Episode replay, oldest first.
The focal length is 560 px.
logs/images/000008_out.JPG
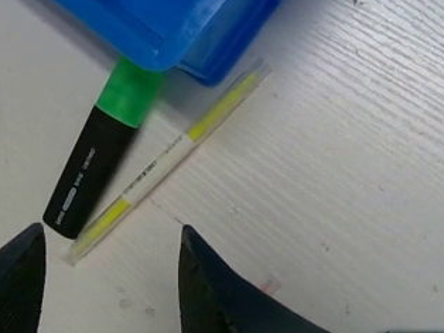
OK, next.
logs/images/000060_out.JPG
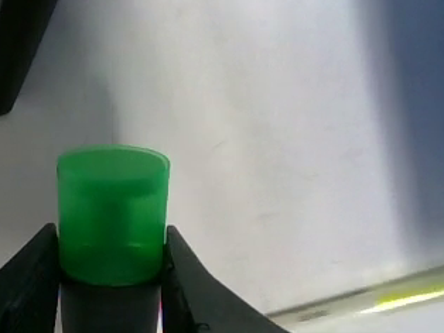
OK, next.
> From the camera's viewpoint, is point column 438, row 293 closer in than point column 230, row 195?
Nope.
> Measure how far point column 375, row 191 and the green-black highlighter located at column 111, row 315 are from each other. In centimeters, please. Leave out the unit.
10.2
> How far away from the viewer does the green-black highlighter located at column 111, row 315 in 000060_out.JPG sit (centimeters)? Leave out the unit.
13.7
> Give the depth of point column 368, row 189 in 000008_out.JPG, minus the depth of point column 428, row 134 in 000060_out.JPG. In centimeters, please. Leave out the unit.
8.4
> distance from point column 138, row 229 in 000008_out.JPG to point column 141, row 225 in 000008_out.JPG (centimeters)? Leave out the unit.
0.3
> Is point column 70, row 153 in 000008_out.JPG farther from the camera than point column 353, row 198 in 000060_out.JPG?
Yep.
